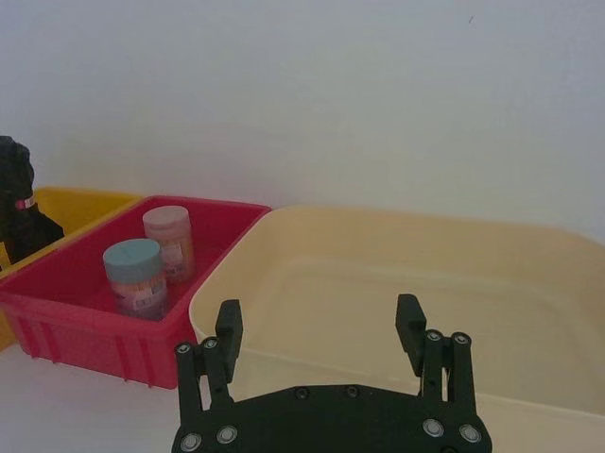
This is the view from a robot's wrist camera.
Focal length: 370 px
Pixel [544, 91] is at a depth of 35.1 cm.
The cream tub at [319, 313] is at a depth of 39.5 cm.
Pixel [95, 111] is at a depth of 49.1 cm.
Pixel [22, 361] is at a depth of 33.0 cm.
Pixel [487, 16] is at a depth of 33.8 cm.
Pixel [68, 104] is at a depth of 49.6 cm.
